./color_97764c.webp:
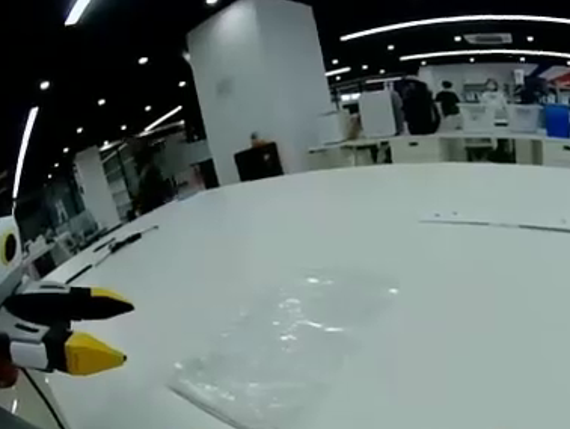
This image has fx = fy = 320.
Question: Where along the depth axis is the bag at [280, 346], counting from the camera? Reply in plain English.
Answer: Estimated at 1 foot.

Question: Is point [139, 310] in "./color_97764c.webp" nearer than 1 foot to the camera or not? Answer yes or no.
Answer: No

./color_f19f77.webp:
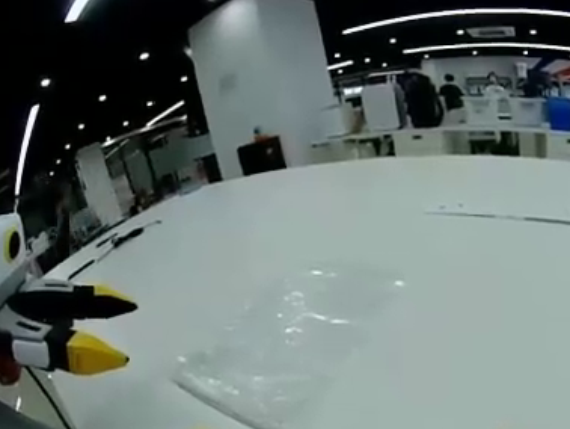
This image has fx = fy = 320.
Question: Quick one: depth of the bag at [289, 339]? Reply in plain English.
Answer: Maybe 1 foot.

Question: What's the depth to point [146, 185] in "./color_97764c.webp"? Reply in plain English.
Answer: Looks like 18 feet.

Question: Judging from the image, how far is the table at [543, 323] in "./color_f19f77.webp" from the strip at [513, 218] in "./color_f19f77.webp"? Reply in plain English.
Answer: Straight line: 1 foot.

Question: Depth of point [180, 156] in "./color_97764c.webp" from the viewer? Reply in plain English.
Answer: It's 18 feet away.

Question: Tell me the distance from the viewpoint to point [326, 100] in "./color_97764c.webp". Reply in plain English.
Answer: 10 feet.

